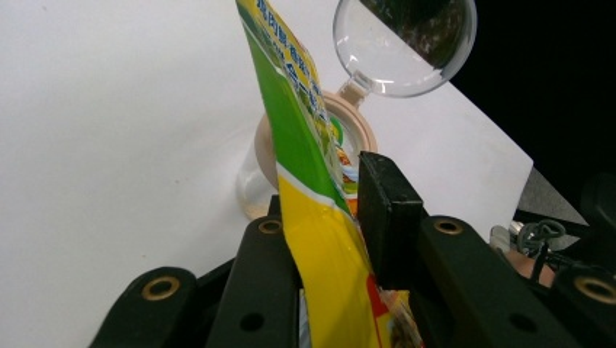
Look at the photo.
Which one's further back, the bag @ x=320, y=239 or the surface at x=35, y=113? The surface at x=35, y=113 sits farther back.
Please report the distance between the lens and the surface at x=461, y=41. It's 6.9 in away.
How much distance separates the camera from the surface at x=485, y=253? Around 2.6 in.
How much distance separates the camera from the surface at x=138, y=19? Its depth is about 11.5 in.
Compute the depth difference, the surface at x=112, y=29 minus the surface at x=411, y=206. The gap is 8.0 in.
